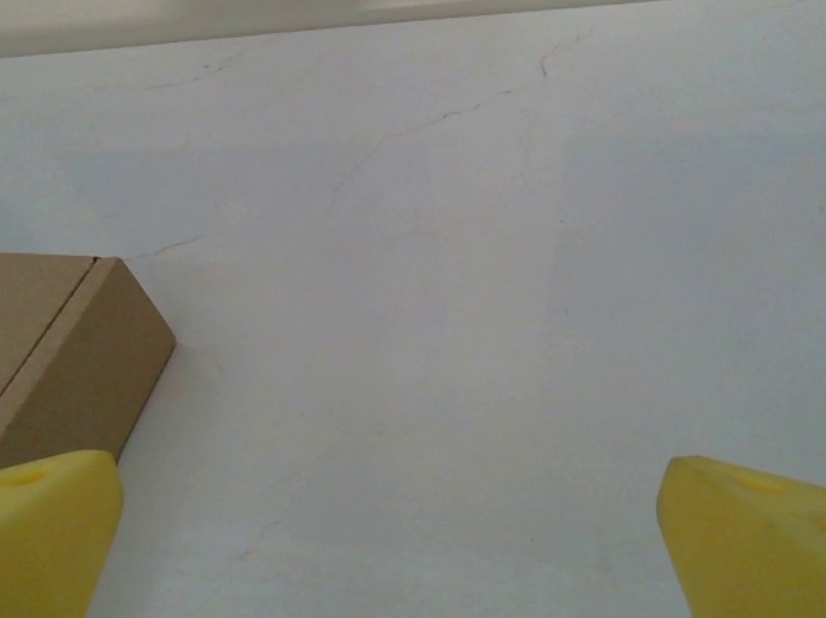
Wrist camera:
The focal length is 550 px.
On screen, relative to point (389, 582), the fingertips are higher.
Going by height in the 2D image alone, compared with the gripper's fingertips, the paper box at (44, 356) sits higher.
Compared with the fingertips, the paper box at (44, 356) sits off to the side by 10.4cm to the left.
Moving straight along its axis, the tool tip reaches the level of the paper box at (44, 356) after 6.7cm.
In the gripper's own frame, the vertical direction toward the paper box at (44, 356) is down.
